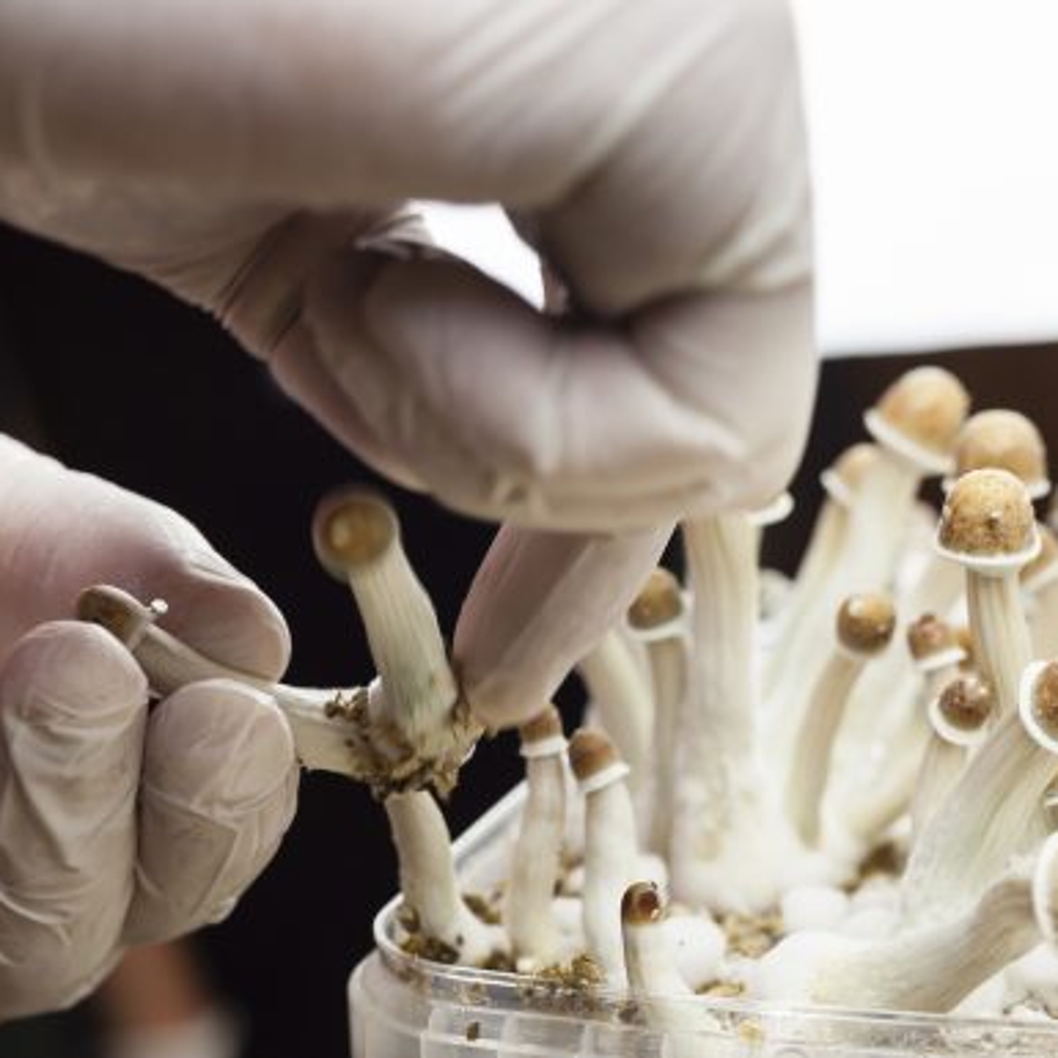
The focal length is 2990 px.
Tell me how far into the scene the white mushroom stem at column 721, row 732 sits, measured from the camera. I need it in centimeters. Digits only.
44.5
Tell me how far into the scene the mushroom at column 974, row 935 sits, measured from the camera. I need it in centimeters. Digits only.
37.1
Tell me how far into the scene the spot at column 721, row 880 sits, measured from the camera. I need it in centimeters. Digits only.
43.3
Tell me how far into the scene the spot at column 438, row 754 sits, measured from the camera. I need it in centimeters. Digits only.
39.4
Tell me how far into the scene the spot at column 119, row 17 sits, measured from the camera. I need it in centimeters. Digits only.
31.1
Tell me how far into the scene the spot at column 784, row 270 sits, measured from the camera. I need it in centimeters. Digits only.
33.1
